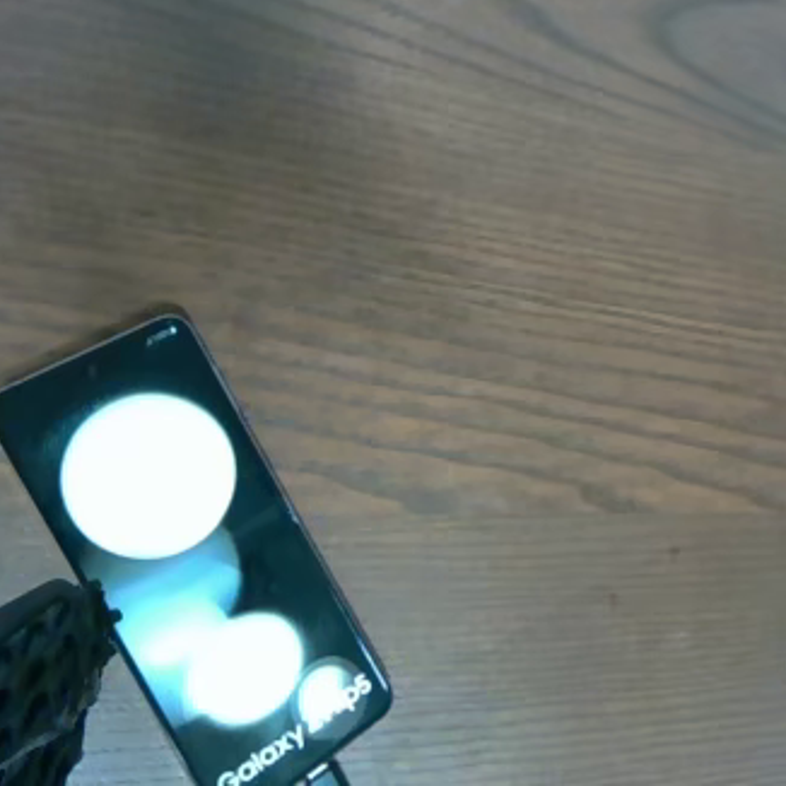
1. For the phone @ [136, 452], what's the left/right correction for the gripper? I need it in inches.
left: 4.2
2. What depth does the camera see the phone at? I need it in inches. Leave out the unit.
10.4
